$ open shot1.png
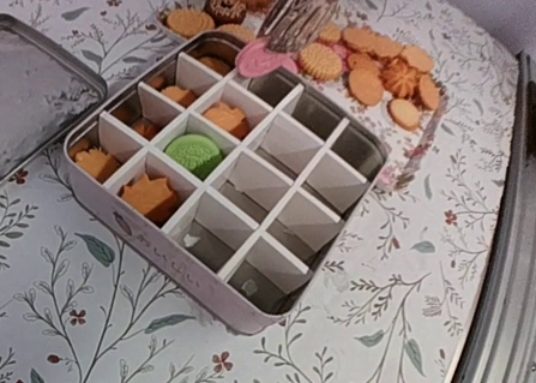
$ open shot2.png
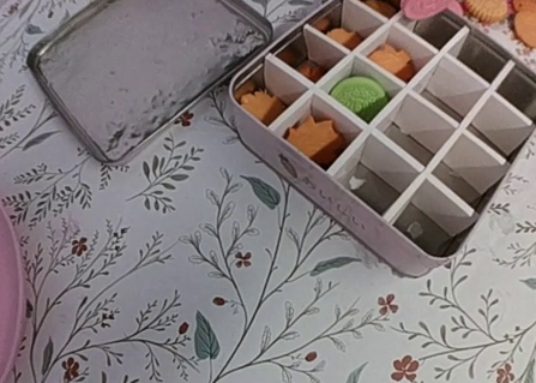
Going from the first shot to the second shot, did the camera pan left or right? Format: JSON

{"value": "left"}

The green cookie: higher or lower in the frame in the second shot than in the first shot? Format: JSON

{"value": "higher"}

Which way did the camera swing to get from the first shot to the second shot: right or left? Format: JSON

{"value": "left"}

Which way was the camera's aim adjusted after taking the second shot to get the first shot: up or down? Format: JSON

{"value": "up"}

